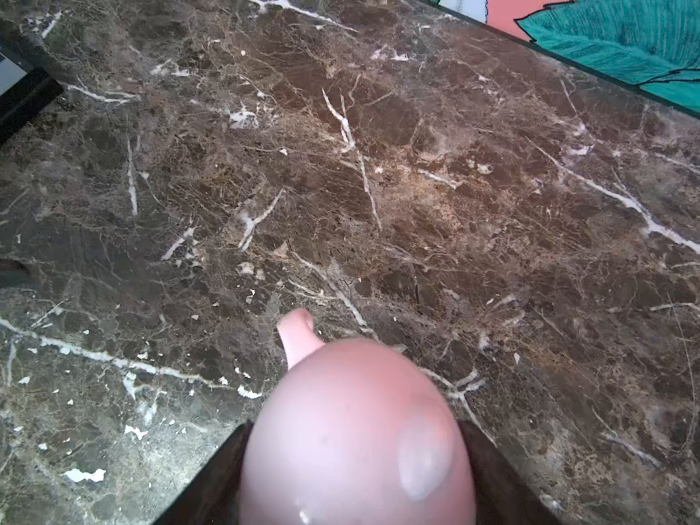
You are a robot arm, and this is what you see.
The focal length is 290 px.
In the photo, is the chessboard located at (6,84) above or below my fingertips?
In the photo, the chessboard located at (6,84) is above the fingertips.
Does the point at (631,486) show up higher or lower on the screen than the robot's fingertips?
In the picture, the point at (631,486) appears lower than the robot's fingertips.
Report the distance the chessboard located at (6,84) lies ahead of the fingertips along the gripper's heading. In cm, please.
Moving straight along its axis, the tool tip reaches the level of the chessboard located at (6,84) after 26.9 centimeters.
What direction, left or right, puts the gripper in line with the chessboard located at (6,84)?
Horizontally, the chessboard located at (6,84) is offset from the gripper to the left.
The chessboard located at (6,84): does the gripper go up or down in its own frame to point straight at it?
In gripper coordinates, pointing straight at the chessboard located at (6,84) requires the gripper to move up.
